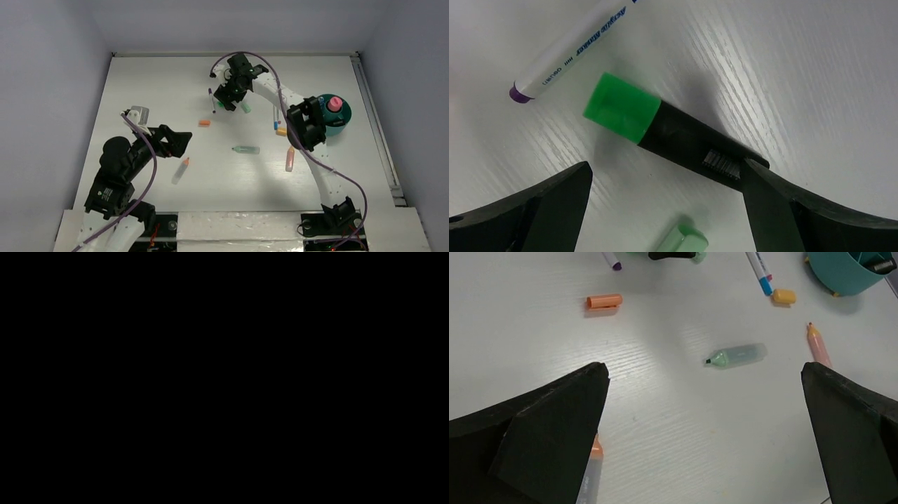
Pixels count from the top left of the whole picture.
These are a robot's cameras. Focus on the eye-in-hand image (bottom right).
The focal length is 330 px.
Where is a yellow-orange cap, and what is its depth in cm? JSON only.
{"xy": [783, 296], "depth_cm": 55.3}
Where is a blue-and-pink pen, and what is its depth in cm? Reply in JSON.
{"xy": [755, 260], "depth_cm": 57.3}
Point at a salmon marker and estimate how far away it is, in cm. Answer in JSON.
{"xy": [818, 342], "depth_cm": 55.0}
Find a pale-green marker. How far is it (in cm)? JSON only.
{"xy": [737, 355], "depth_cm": 46.4}
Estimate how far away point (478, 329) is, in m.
0.336
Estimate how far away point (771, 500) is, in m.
0.400
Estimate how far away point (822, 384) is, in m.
0.124
